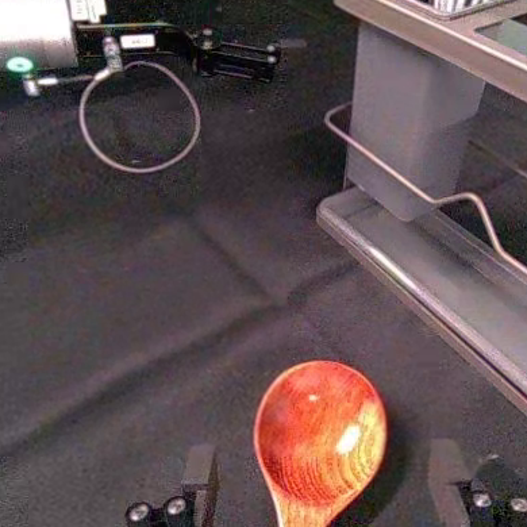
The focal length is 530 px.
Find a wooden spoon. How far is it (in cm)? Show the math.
Location: (322, 418)
Opposite edges: (264, 473), (383, 451)
Size in pixels = √((383 − 264)² + (473 − 451)²) = 121 px
Physical size ≈ 5.5 cm
Depth = focal length × physical size ÷ size in pixels = 530 × 5.5 ÷ 121 = 24.1 cm
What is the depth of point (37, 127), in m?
0.468
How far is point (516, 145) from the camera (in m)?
0.451
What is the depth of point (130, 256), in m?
0.362
